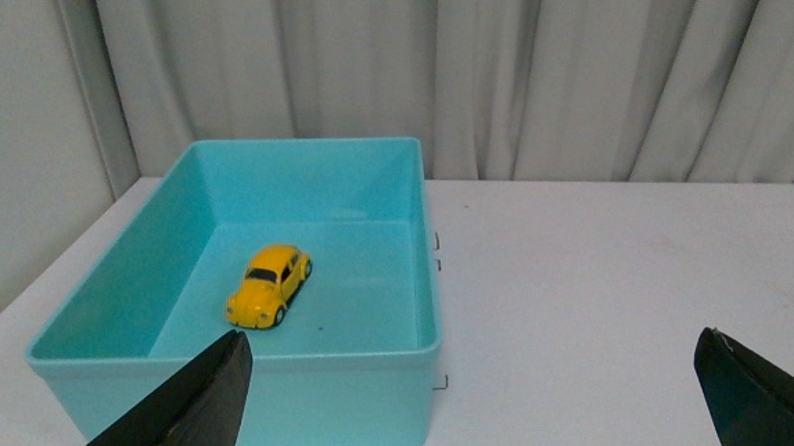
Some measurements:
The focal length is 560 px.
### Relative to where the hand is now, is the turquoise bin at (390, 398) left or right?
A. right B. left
B

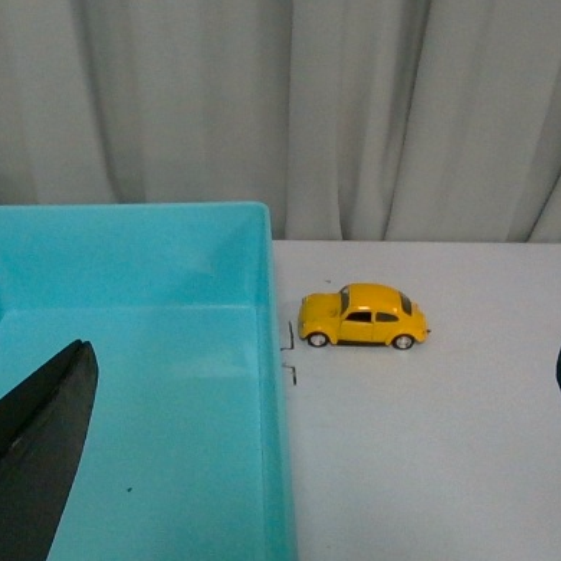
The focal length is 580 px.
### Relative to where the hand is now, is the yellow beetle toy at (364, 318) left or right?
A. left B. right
B

